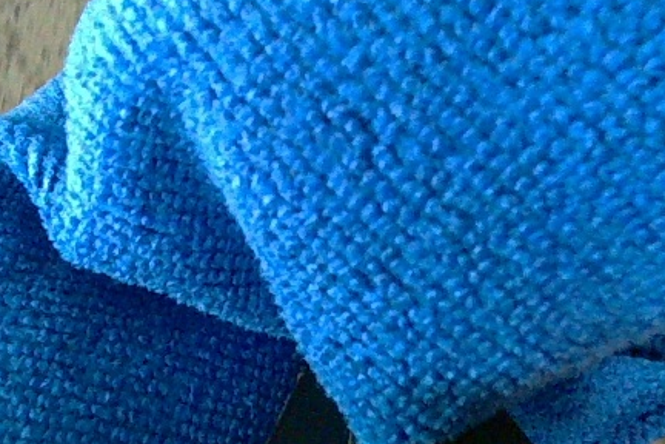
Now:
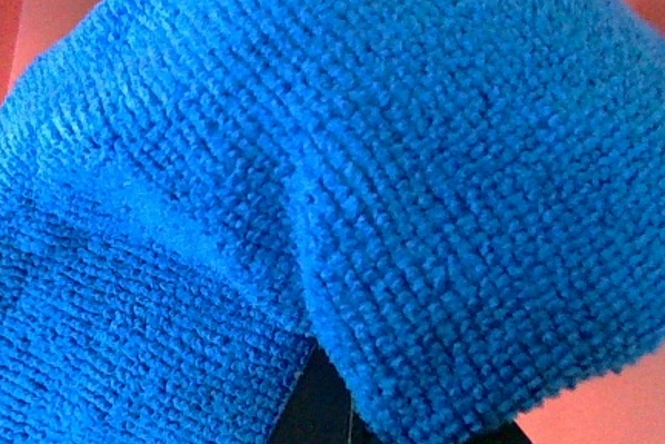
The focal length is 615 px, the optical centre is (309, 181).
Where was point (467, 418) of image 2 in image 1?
on the gripper
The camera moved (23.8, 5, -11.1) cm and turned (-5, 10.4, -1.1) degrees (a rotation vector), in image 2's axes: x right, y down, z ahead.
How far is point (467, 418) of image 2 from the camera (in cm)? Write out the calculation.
Same point in image 1: it moves with the camera, so can't triangulate
Depth: about 6.6 cm
